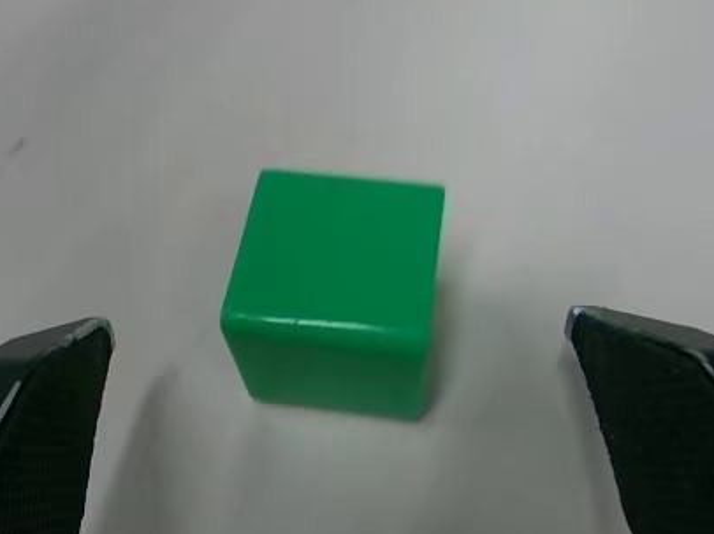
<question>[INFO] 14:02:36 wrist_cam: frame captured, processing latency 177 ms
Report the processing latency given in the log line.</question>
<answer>The processing latency was 177 ms.</answer>
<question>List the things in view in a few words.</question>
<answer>Green block, two dark gripper fingers, pale surface.</answer>
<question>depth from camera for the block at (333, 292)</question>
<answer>100 mm from the camera.</answer>
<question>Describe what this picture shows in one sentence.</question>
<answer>A glossy green block sits on a smooth, pale surface between the two dark fingers of a gripper.</answer>
